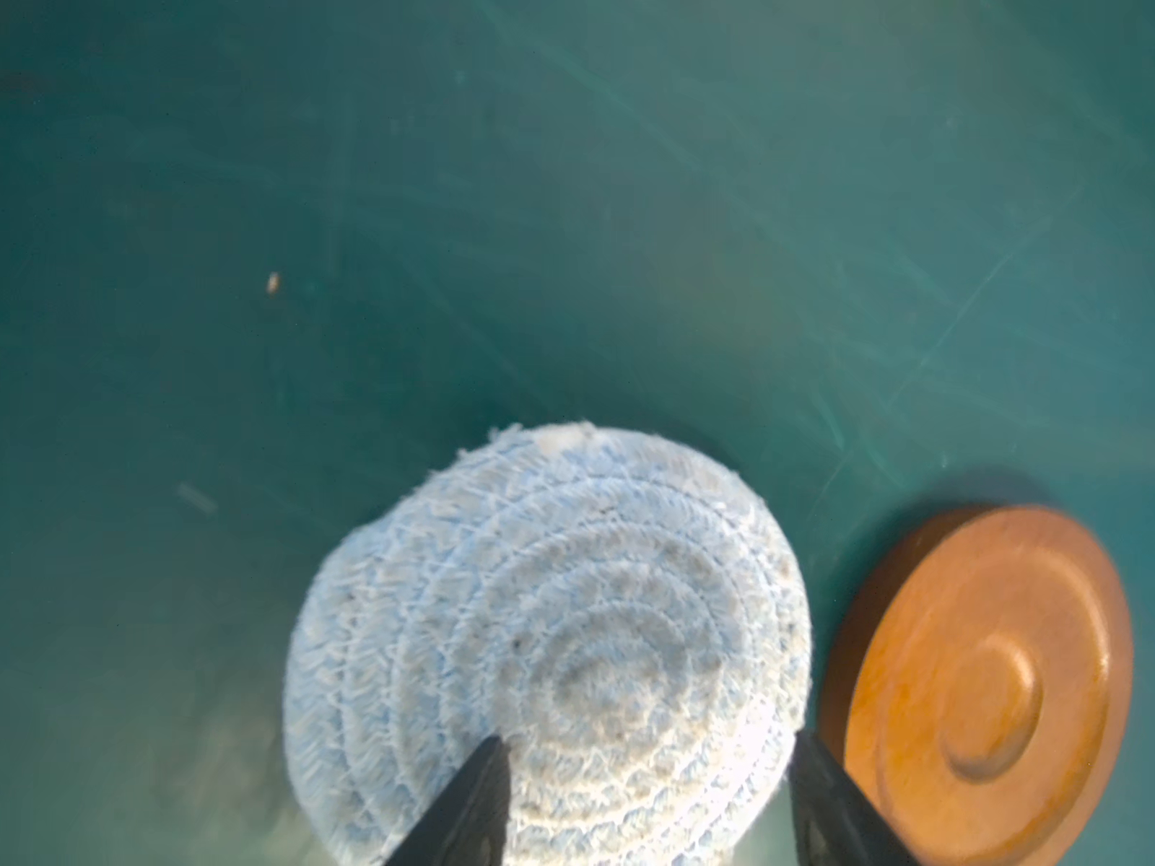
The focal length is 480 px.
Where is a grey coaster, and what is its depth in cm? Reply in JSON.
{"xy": [549, 600], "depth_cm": 9.6}
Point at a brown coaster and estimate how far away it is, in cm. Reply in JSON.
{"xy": [991, 683], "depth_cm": 13.6}
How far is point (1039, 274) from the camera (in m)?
0.14
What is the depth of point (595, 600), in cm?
9.8
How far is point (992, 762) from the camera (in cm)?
14.0
